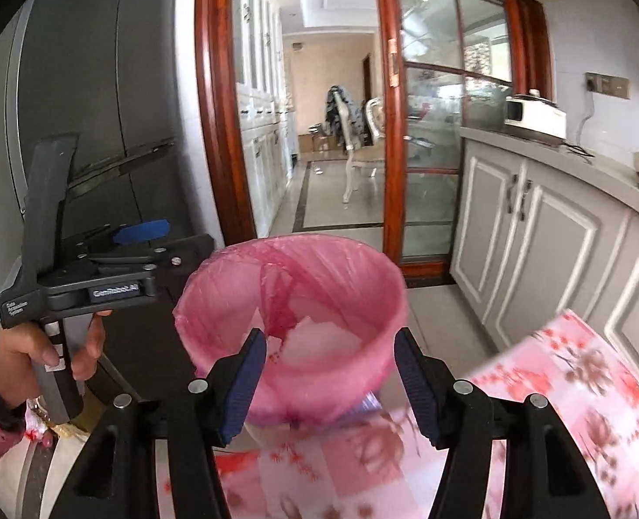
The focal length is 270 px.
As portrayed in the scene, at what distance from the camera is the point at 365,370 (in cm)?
18.2

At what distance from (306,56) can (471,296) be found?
523.8 centimetres

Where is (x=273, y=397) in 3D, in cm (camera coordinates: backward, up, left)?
(-17.9, -10.2, 3.5)

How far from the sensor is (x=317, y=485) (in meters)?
0.16

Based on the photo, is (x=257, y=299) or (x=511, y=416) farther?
(x=257, y=299)

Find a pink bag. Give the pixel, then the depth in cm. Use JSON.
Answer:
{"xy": [327, 259], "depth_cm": 36.4}

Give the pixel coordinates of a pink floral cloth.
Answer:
(569, 392)

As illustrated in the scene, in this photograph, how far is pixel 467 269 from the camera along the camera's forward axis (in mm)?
1029

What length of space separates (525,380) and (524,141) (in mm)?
720

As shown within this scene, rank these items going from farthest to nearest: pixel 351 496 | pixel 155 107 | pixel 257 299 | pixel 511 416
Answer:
pixel 155 107
pixel 257 299
pixel 351 496
pixel 511 416

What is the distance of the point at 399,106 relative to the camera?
940 millimetres

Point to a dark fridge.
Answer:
(100, 110)

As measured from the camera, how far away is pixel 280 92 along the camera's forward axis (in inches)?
101.22

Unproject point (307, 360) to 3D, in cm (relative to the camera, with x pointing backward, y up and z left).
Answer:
(-30.2, -11.8, 1.5)

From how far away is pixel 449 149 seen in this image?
42.81 inches

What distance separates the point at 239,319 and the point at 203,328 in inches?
3.20

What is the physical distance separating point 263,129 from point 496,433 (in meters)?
2.06

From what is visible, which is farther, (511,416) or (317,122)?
(317,122)

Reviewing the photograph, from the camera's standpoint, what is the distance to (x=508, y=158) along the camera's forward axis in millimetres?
645

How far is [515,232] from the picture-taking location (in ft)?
2.19
